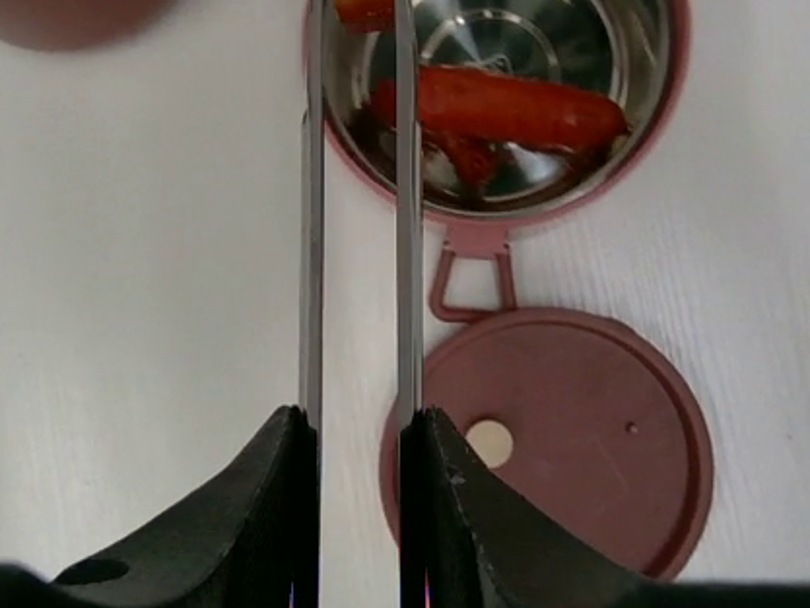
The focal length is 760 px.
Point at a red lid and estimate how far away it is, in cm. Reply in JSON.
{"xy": [562, 393], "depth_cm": 33.8}
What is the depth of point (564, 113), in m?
0.31
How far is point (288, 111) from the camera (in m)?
0.36
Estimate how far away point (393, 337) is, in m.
0.35
